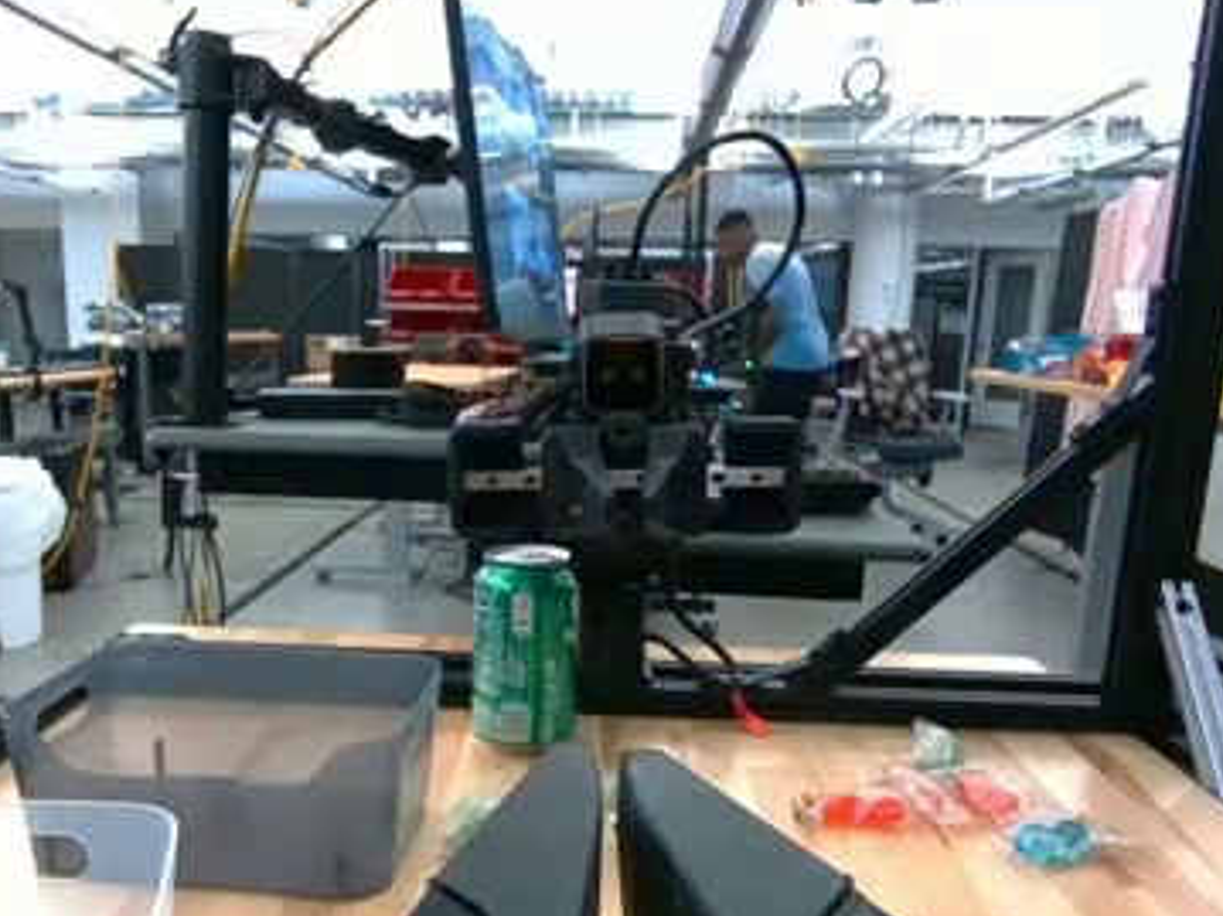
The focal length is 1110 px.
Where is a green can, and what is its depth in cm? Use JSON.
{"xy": [526, 645], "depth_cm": 66.6}
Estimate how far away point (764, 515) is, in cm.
60.7
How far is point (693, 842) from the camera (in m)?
0.083
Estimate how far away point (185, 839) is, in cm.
51.1
